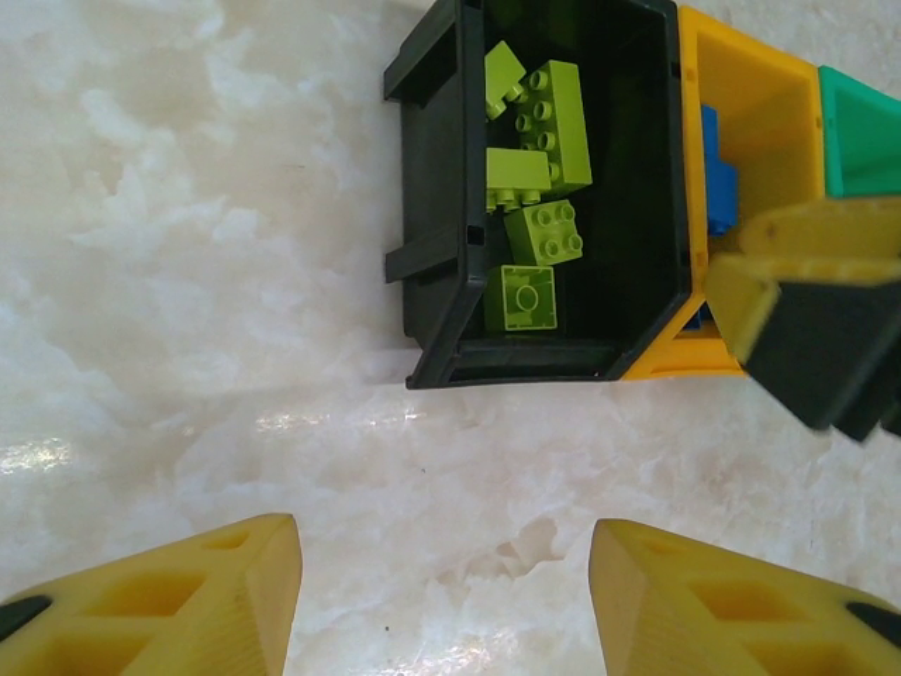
### The yellow bin at (762, 90) should sit in the middle of the final image. Trimming is not allowed, only adding canvas: which side, left or right?
a. left b. right
b. right

### Hit the yellow bin at (762, 90) sideways toward the nearest side edge of the frame. Which way is that, right or left?
a. left b. right
b. right

